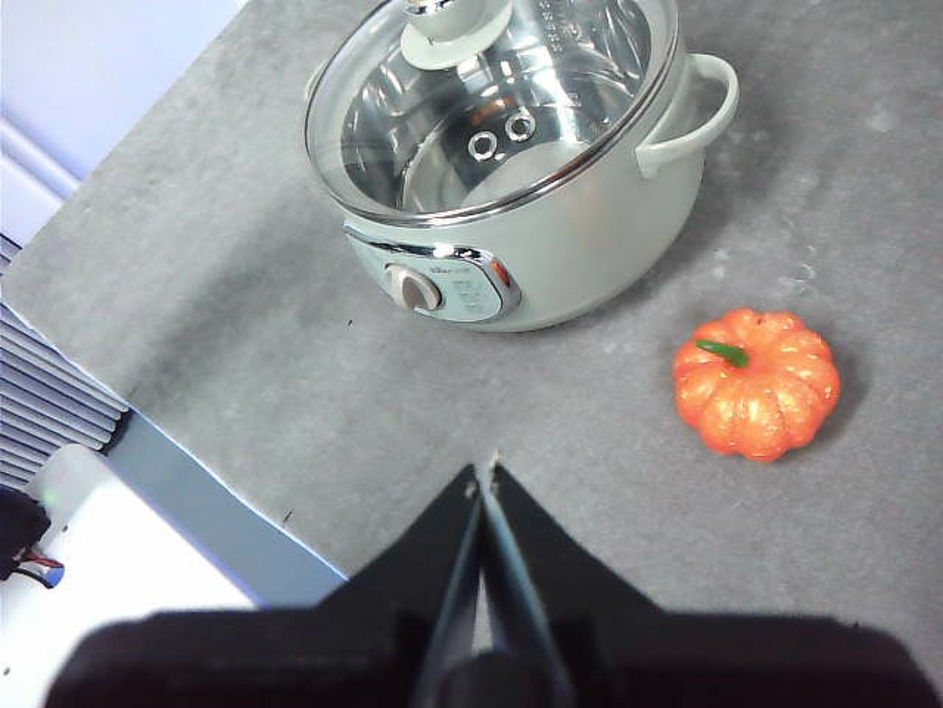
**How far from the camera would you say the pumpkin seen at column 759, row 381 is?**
about 34cm

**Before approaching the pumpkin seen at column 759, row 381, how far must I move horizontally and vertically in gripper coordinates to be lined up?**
14cm right, 6cm down

